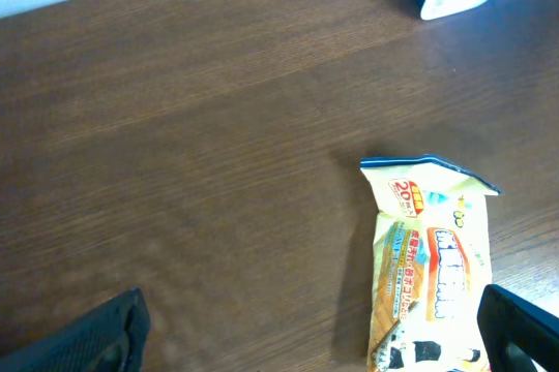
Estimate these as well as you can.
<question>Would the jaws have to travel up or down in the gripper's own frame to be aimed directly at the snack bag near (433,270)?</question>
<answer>down</answer>
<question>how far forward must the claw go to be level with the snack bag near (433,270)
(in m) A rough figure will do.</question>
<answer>approx. 0.16 m</answer>
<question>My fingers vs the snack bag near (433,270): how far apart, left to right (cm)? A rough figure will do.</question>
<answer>10 cm to the right</answer>
